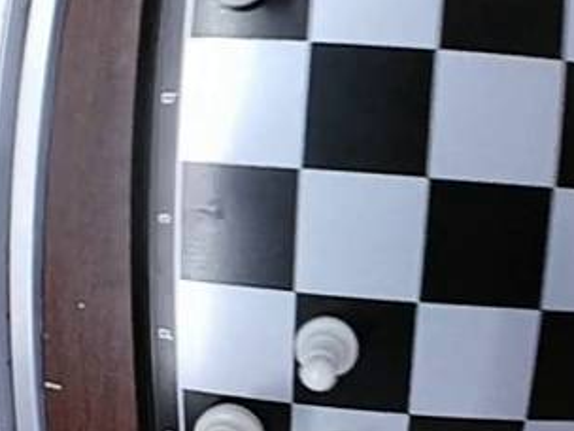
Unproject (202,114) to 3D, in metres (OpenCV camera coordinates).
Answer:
(-0.022, -0.025, 0.162)

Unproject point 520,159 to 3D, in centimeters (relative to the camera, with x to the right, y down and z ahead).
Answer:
(5.6, -1.4, 14.8)

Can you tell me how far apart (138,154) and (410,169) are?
7.2 cm

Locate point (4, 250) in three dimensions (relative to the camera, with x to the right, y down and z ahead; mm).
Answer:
(-95, 12, 202)

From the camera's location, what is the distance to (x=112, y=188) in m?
0.189

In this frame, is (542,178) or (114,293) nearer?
(542,178)

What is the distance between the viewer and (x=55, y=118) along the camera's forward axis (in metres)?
0.189

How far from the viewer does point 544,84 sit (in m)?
0.144

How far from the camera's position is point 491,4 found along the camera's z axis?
0.144 metres

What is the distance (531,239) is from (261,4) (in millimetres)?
89

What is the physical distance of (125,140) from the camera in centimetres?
18.6

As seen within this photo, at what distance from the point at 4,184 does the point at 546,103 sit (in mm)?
165

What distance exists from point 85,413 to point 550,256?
0.155 metres

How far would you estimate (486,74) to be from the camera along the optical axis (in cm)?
14.7

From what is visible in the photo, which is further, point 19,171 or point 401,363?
point 19,171

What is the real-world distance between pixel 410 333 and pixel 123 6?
123 millimetres

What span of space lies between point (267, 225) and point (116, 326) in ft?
0.220

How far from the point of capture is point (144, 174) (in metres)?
0.168

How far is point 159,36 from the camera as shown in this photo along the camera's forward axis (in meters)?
0.162

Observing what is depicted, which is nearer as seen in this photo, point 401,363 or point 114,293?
point 401,363

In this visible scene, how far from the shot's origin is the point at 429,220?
155 mm
